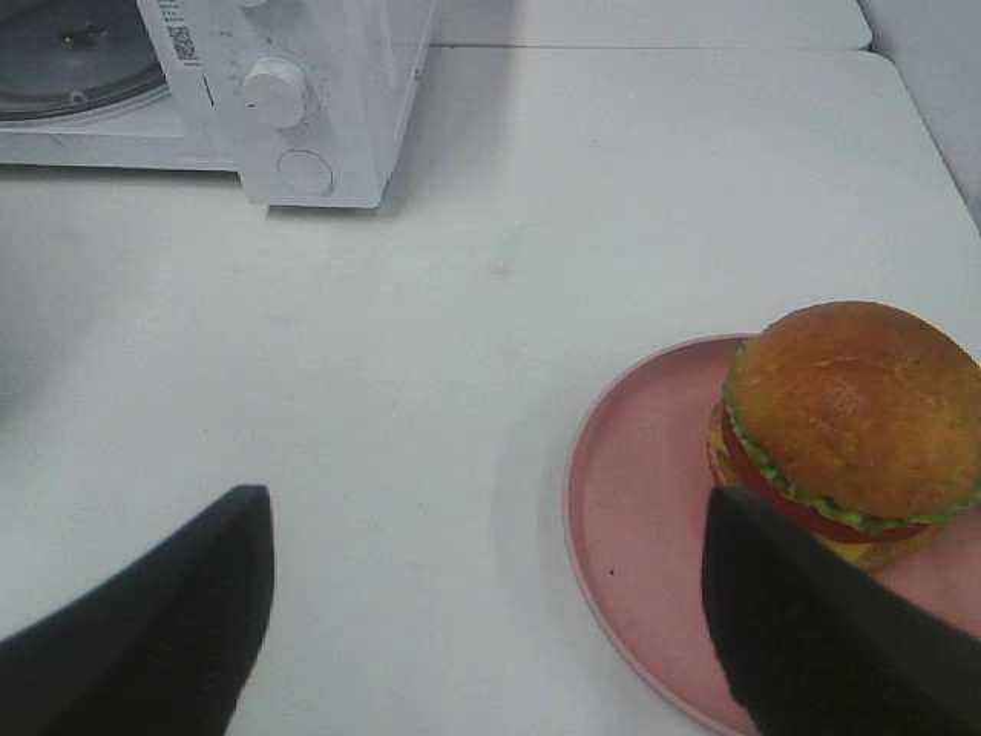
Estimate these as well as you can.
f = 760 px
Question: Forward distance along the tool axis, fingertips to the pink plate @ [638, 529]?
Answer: about 21.7 cm

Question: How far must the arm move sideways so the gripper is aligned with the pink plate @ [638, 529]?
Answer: 7.7 cm to the right

